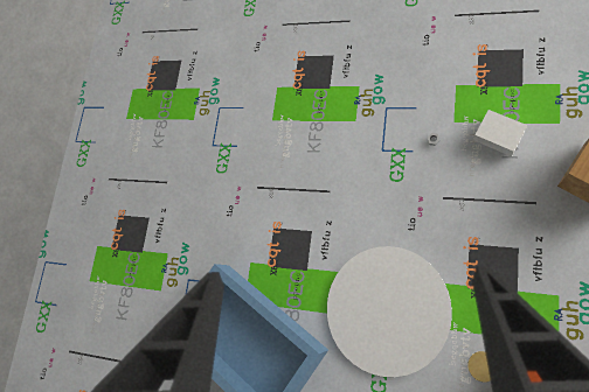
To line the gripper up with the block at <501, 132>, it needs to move 0.129m right.
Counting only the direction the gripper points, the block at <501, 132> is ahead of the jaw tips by 0.216m.
